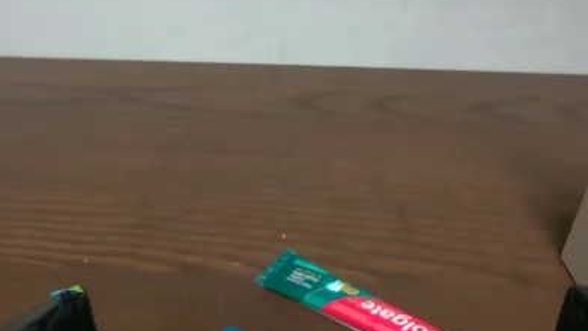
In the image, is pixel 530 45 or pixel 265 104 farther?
pixel 530 45

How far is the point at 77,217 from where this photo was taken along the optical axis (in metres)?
0.378

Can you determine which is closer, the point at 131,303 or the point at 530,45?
the point at 131,303

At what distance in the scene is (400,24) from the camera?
1.881 feet

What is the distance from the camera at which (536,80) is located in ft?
1.893

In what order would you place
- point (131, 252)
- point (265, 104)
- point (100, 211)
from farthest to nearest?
1. point (265, 104)
2. point (100, 211)
3. point (131, 252)

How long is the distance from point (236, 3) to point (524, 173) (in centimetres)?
36.9

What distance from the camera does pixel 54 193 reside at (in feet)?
1.321

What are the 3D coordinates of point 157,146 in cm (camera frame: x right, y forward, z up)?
(-12.7, 46.0, 1.8)

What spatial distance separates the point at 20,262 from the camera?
0.340 m

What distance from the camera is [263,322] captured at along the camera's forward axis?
297 mm

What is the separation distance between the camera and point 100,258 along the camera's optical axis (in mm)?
343

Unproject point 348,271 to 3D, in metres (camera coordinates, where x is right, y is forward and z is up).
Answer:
(0.037, 0.330, -0.071)

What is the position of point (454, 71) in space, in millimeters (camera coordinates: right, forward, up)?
(202, 599, 118)

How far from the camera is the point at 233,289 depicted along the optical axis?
318 mm

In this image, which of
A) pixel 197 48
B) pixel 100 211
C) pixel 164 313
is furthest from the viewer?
pixel 197 48

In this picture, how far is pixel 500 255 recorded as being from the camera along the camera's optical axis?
340mm

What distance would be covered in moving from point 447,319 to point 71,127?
1.279 ft

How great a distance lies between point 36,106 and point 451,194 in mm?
434

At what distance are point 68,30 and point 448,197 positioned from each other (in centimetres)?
49.9

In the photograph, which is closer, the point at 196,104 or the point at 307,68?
the point at 196,104

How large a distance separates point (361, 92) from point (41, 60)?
41.3 centimetres

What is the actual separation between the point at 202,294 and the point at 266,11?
0.372 meters
